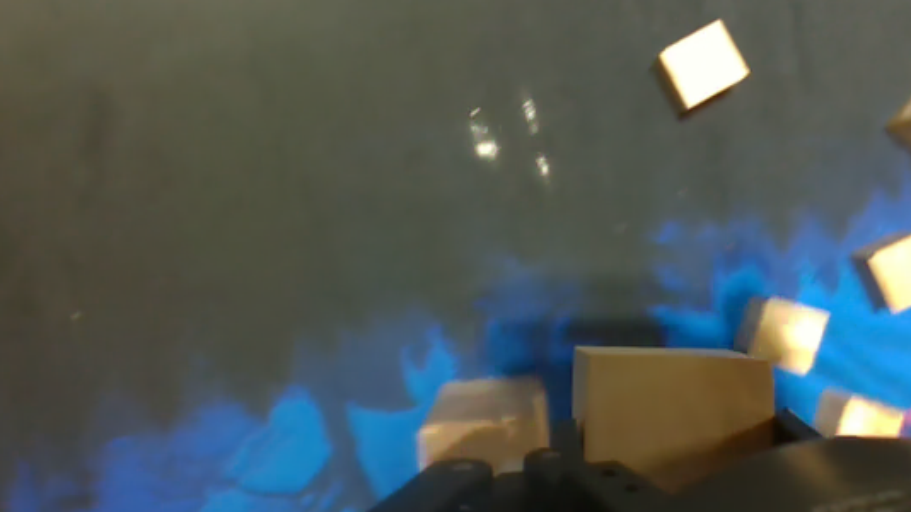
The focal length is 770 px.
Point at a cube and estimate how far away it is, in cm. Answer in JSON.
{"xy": [702, 60], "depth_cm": 36.6}
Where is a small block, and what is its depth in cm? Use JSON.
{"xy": [780, 333], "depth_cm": 37.1}
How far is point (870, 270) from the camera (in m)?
0.38
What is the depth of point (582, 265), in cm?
39.6
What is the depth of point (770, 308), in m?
0.37
